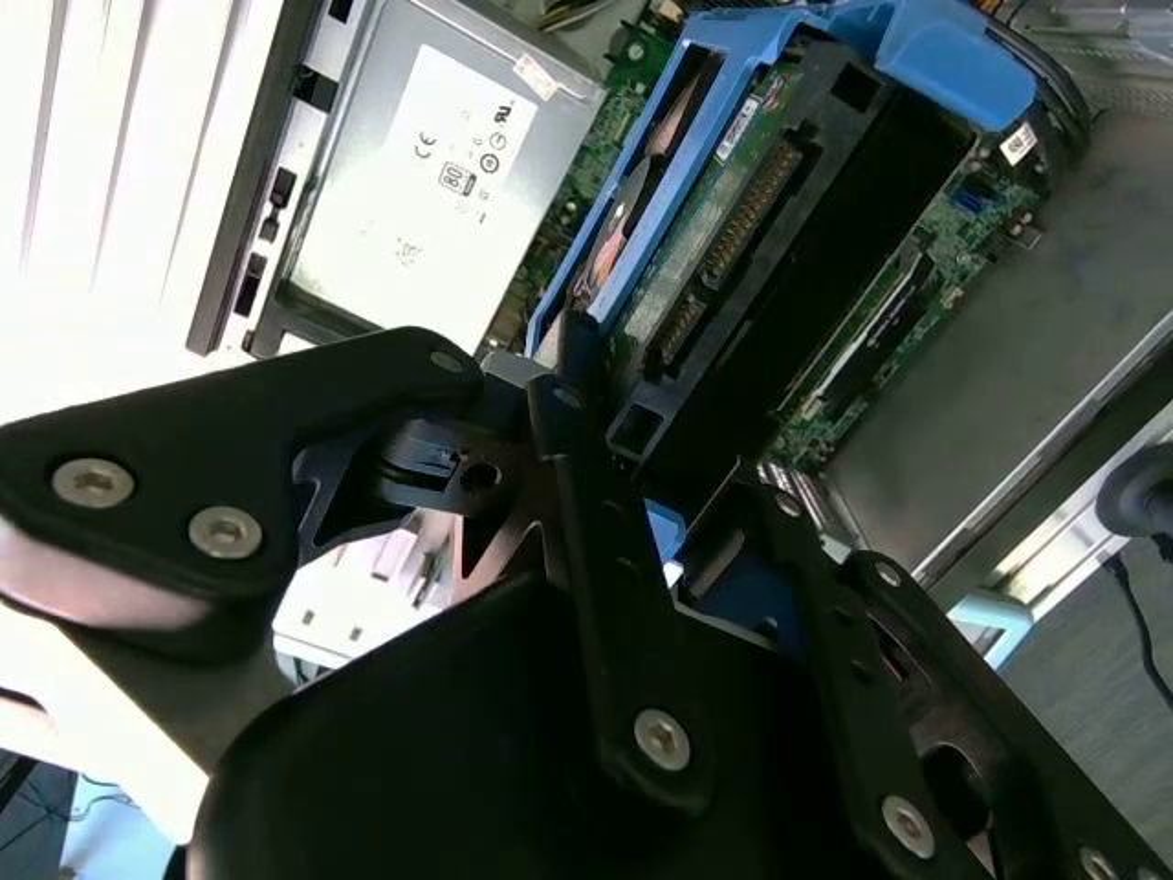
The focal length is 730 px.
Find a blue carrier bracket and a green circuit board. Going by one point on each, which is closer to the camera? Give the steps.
Blue carrier bracket: pixel (930, 44), depth ~ 10.6 cm
Green circuit board: pixel (979, 215), depth ~ 40.5 cm
Comparison: 10.6 < 40.5
Closer to the camera: blue carrier bracket
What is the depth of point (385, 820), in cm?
5.6
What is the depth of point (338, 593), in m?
0.568
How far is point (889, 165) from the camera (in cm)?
12.0
